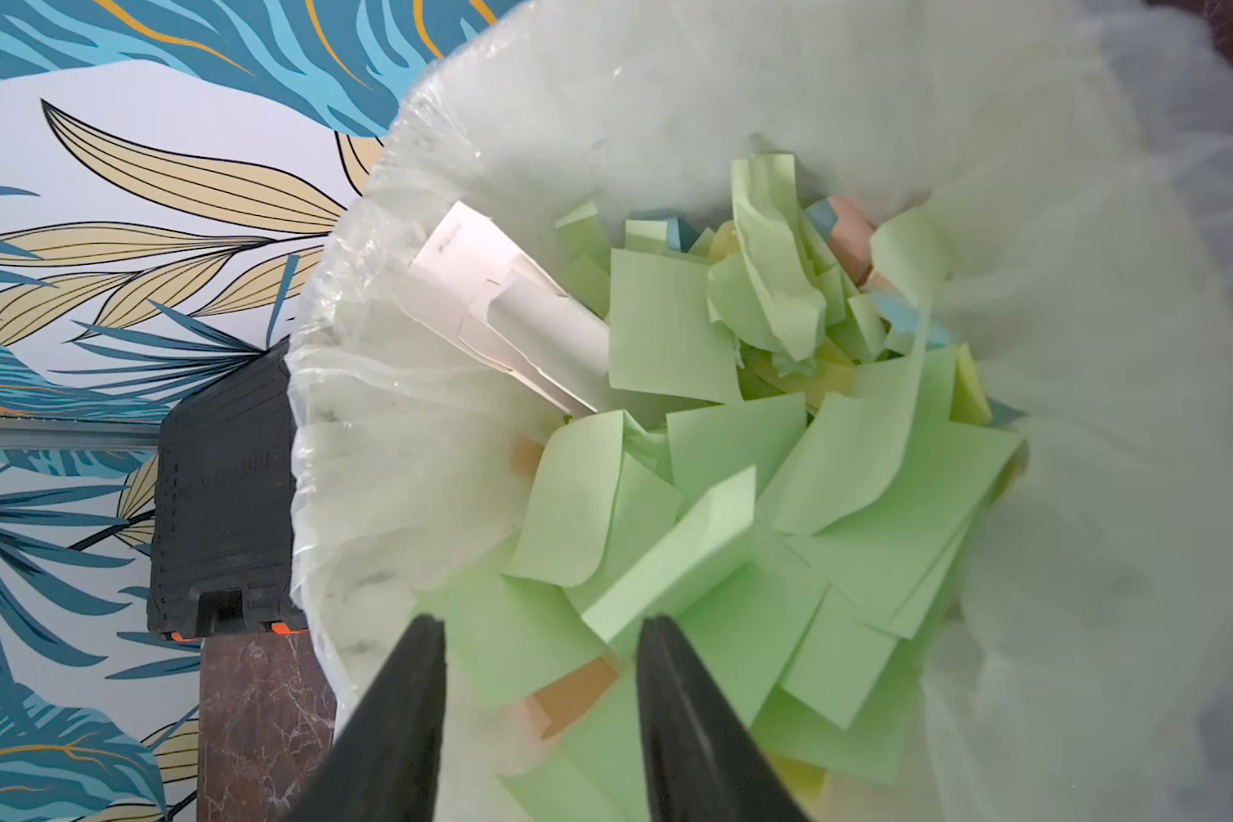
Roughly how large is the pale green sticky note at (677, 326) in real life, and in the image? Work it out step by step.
Physical size ≈ 4.9 cm
Edges: (607, 322), (728, 329)
Apparent size = √((728 − 607)² + (329 − 322)²) = 121 px
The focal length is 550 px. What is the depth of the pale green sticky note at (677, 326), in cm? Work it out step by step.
Distance = focal length × physical size / apparent size = 550 × 4.9 / 121 = 22.3 cm
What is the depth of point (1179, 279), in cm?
7.5
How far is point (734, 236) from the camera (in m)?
0.244
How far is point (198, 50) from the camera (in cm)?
31.4
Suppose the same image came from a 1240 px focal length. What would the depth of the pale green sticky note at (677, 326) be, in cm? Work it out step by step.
Distance = focal length × physical size / apparent size = 1240 × 4.9 / 121 = 50.2 cm
